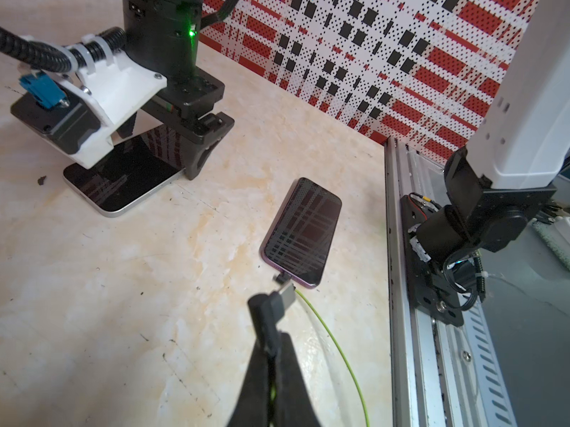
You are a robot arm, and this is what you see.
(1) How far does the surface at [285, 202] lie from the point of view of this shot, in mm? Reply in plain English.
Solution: The estimated depth of the surface at [285, 202] from the camera is 323mm.
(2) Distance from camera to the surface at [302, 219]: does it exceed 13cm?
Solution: Yep.
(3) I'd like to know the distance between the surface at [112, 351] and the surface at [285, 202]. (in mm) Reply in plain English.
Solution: Measured in 3D, the distance from the surface at [112, 351] to the surface at [285, 202] is 227mm.
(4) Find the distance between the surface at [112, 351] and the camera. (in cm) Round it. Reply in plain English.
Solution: The depth of the surface at [112, 351] is 17cm.
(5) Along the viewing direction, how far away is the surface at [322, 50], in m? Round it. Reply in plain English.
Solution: The z-distance from the camera to the surface at [322, 50] is 0.51m.
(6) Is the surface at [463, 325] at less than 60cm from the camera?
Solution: Yep.
